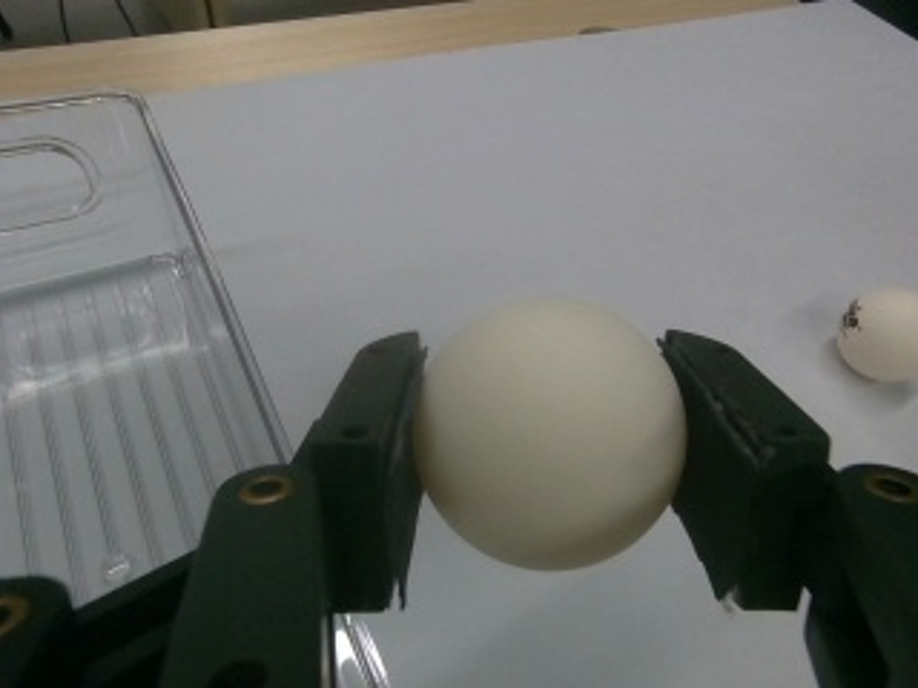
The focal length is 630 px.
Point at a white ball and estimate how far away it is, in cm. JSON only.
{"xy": [893, 336], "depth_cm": 24.8}
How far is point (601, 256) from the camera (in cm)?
29.6
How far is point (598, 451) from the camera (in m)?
0.070
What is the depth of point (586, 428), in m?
0.070
